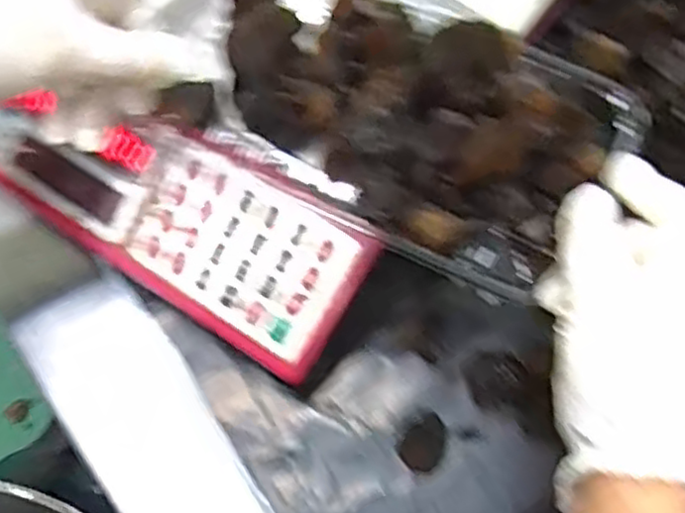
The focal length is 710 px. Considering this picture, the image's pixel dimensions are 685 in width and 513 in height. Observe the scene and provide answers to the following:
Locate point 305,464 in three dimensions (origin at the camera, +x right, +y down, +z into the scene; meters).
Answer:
(-0.022, 0.126, 0.422)

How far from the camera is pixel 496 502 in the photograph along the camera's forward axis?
404mm

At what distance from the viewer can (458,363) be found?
1.427 feet

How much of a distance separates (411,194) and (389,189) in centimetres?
1.1

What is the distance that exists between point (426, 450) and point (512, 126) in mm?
202

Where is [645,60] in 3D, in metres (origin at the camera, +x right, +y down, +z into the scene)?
(0.189, -0.122, 0.455)

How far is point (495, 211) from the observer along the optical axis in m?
0.348

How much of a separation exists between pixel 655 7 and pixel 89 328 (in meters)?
0.407

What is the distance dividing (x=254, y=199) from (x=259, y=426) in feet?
0.454

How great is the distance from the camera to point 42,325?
17.56 inches

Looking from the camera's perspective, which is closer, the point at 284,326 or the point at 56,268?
the point at 284,326

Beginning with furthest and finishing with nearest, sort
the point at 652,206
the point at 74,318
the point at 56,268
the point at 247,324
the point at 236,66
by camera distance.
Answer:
the point at 56,268
the point at 74,318
the point at 247,324
the point at 236,66
the point at 652,206

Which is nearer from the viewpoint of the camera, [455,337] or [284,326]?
[284,326]

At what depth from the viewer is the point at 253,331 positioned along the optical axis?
1.316 feet

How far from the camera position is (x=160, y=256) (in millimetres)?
417

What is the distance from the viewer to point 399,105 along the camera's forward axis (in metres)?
0.330

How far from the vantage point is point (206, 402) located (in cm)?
43.5

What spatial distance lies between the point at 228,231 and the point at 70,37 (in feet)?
0.431

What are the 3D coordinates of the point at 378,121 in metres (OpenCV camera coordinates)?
(0.017, -0.063, 0.337)

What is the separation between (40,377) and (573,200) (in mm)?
332

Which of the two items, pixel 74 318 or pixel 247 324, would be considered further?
pixel 74 318

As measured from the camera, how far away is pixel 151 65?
13.69 inches

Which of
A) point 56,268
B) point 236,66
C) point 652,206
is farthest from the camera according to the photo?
point 56,268
